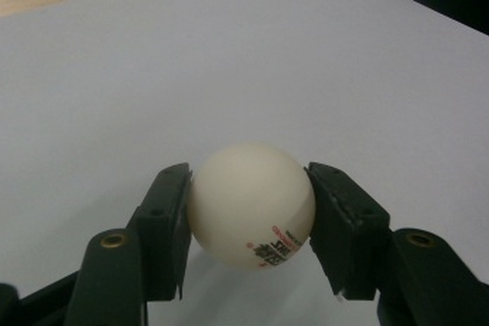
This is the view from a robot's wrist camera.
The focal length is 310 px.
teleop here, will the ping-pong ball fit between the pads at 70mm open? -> yes
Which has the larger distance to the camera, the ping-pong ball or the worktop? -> worktop
